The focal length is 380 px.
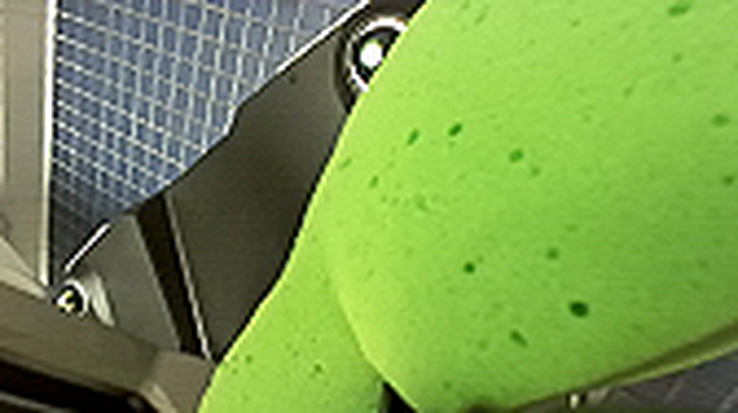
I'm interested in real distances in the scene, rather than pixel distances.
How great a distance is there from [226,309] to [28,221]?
0.96 metres

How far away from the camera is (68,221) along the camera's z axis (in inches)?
41.04

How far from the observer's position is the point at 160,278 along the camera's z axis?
1.494 feet

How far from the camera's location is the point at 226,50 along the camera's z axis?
2.242 ft

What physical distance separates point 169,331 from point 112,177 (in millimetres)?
639

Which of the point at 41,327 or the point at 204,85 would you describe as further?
the point at 204,85

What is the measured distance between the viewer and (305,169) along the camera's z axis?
1.059 feet

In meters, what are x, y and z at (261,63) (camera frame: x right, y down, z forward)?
(-0.166, -0.251, 0.656)

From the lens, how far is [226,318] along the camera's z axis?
442 mm

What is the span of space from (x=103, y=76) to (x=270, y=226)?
0.73m

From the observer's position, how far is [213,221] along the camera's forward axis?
1.477 ft

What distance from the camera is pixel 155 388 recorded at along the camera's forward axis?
0.882 feet

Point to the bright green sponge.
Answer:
(529, 208)

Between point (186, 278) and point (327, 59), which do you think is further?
point (186, 278)

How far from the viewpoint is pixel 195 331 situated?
1.499ft

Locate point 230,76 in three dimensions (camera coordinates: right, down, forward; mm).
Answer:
(-231, -241, 693)

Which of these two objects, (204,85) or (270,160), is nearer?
(270,160)

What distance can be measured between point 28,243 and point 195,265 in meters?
0.93
